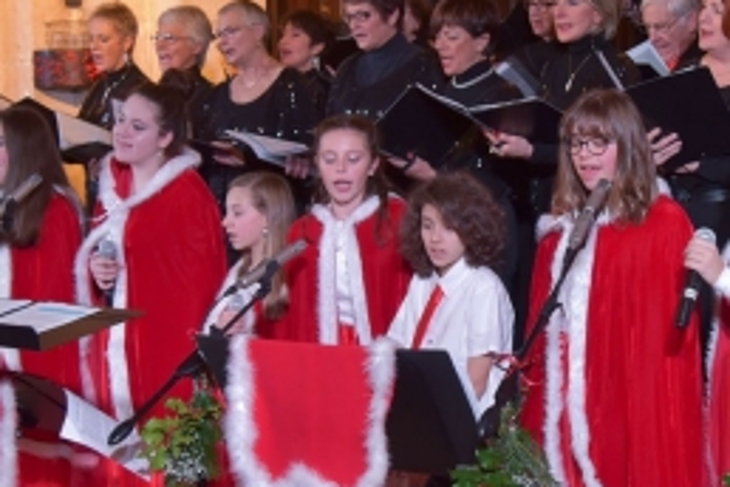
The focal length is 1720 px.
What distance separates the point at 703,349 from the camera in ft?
15.2

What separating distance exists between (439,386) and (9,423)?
1.73m

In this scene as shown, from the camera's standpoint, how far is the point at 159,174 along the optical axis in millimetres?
5482

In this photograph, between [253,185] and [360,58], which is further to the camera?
[360,58]

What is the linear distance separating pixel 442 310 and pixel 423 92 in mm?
727

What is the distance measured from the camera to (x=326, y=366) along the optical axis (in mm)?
3953

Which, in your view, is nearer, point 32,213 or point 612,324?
point 612,324

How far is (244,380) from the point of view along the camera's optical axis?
4.08 meters

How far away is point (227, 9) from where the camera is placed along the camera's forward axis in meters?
6.30

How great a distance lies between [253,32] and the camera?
6.27 meters

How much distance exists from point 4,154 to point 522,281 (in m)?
1.70

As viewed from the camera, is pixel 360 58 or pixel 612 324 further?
pixel 360 58

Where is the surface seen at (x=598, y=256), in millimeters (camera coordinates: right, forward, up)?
(589, 4321, -33)

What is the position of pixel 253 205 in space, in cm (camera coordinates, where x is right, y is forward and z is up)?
(-32, 499, 11)

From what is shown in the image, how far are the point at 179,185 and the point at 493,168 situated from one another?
0.99 m

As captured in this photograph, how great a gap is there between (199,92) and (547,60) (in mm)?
1746

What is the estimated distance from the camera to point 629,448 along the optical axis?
4225mm

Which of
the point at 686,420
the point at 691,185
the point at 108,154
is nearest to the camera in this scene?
the point at 686,420

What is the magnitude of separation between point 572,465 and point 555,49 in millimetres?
1800

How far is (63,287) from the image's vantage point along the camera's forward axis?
5728 millimetres

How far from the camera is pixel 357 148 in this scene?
496 cm

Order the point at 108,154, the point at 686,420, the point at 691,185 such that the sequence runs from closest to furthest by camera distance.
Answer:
the point at 686,420 < the point at 691,185 < the point at 108,154

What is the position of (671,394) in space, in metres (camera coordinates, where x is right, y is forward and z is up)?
(0.76, 4.20, -0.37)
